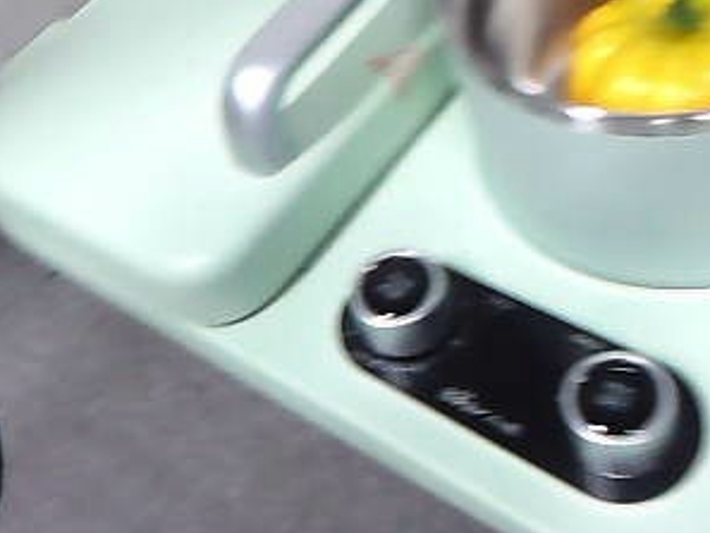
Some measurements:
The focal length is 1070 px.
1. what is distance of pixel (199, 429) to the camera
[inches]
17.6 inches
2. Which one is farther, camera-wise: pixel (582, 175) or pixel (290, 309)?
pixel (290, 309)
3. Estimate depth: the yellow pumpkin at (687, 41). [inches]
14.0 inches
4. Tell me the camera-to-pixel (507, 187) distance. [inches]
14.7 inches
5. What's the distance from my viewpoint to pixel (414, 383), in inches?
14.4 inches
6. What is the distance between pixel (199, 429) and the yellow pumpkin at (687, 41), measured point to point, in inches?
9.5 inches
